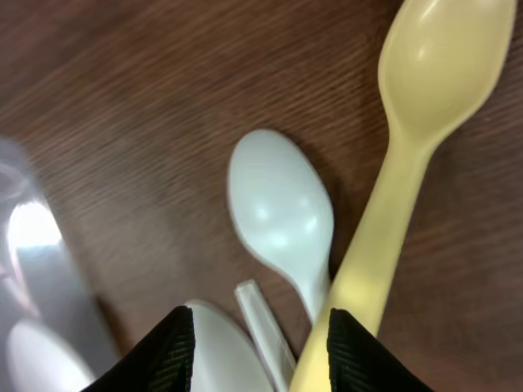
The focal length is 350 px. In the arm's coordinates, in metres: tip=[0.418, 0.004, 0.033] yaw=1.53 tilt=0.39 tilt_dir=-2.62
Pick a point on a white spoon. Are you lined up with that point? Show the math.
White spoon: at (281, 212)
Where the gripper would land: (282, 277)
Gap right in the picture ≈ 0.001 m
Gap up in the picture ≈ 0.027 m
Picture right, in the arm's axes = (cos(yaw), sin(yaw)) = (cos(1.53), sin(1.53)) = (0.041, 0.999)
Picture up, in the arm's axes = (-sin(yaw), cos(yaw)) = (-0.999, 0.041)
Move = gap right * picture right + gap up * picture up = 0.001 * (0.041, 0.999) + 0.027 * (-0.999, 0.041) = (-0.027, 0.002) m
New position = tip + move = (0.418, 0.004) + (-0.027, 0.002) = (0.391, 0.006) m
Distance to move = sqrt((-0.027)^2 + 0.002^2) = 0.027 m
Lined up (within 0.02 m)? 0.027 >= 0.02, so no
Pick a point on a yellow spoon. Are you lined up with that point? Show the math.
Yellow spoon: at (449, 37)
Where the gripper would land: (282, 277)
Gap right in the picture ≈ 0.052 m
Gap up in the picture ≈ 0.082 m
Picture right, in the arm's axes = (cos(yaw), sin(yaw)) = (cos(1.53), sin(1.53)) = (0.041, 0.999)
Picture up, in the arm's axes = (-sin(yaw), cos(yaw)) = (-0.999, 0.041)
Move = gap right * picture right + gap up * picture up = 0.052 * (0.041, 0.999) + 0.082 * (-0.999, 0.041) = (-0.080, 0.055) m
New position = tip + move = (0.418, 0.004) + (-0.080, 0.055) = (0.338, 0.059) m
Distance to move = sqrt((-0.080)^2 + 0.055^2) = 0.097 m
Lined up (within 0.02 m)? 0.097 >= 0.02, so no
